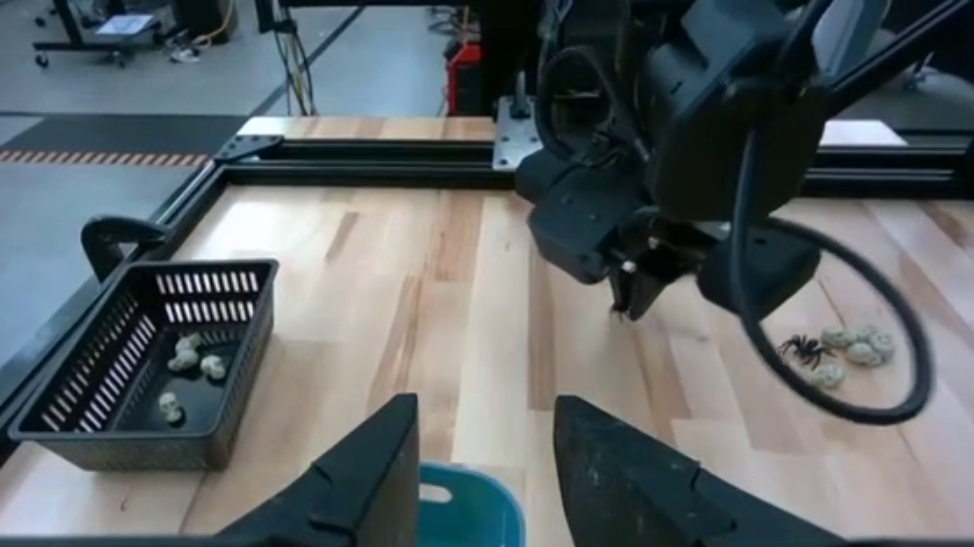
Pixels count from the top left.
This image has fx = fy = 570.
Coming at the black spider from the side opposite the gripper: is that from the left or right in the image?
right
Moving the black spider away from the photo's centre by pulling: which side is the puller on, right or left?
right
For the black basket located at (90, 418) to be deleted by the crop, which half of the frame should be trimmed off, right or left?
left
